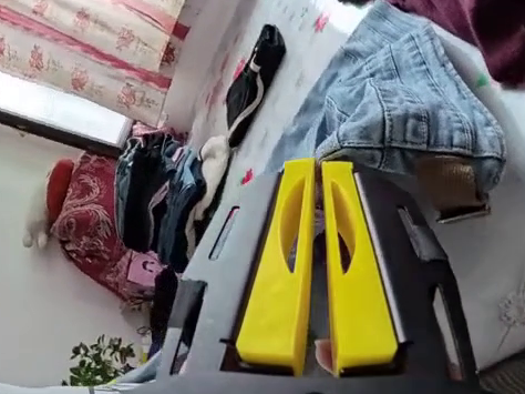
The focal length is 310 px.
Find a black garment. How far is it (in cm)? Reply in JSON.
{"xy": [248, 89], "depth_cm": 119.1}
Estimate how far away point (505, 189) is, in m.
0.317
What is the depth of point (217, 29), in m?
2.388
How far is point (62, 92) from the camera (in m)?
2.391
